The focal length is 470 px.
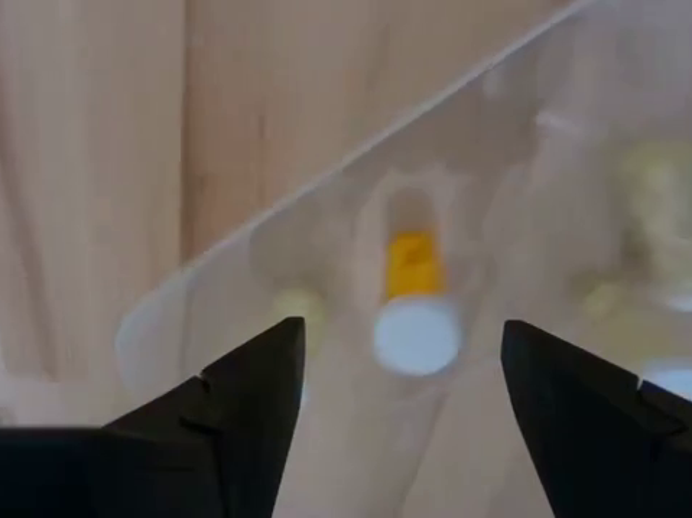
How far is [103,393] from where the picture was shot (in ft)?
0.843

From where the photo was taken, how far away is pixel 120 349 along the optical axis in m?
0.243

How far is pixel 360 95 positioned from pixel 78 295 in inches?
6.47

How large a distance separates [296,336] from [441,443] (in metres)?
0.185

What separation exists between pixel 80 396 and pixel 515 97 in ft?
0.862

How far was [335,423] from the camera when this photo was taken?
0.825ft

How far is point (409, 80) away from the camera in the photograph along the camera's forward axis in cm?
17.4

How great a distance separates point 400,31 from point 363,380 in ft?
0.525

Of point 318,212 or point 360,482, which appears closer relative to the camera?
point 318,212

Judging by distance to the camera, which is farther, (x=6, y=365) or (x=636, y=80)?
(x=6, y=365)

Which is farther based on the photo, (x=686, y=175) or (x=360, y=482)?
(x=360, y=482)

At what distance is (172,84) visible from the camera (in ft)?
0.602

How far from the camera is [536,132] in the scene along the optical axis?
0.583 ft

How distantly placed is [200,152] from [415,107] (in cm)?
8.9

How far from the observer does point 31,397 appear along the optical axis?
263 mm

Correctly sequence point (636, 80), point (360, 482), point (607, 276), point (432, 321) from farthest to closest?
point (360, 482)
point (607, 276)
point (636, 80)
point (432, 321)

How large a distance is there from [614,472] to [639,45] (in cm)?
15.9

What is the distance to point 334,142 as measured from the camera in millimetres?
187

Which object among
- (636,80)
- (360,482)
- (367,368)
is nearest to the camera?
(636,80)

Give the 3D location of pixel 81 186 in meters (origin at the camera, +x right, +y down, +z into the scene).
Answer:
(-0.113, -0.031, 0.206)

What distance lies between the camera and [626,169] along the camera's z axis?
0.180m

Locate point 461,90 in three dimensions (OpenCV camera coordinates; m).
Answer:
(0.044, -0.063, 0.174)

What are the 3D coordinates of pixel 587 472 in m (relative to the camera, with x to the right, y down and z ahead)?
(0.038, 0.034, 0.071)
